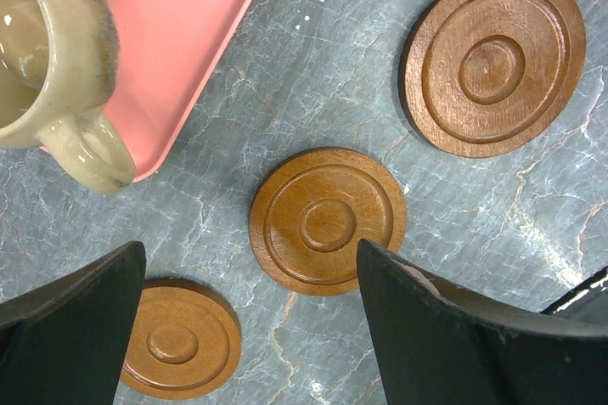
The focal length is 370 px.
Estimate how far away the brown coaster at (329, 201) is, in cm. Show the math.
Physical size ≈ 10.8 cm
Opposite edges: (268, 274), (382, 167)
Apparent size = √((382 - 268)² + (274 - 167)²) = 156 px
Depth = focal length × physical size / apparent size = 370 × 10.8 / 156 = 25.6 cm
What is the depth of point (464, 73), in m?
0.227
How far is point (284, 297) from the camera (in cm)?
28.4
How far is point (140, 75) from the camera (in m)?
0.227
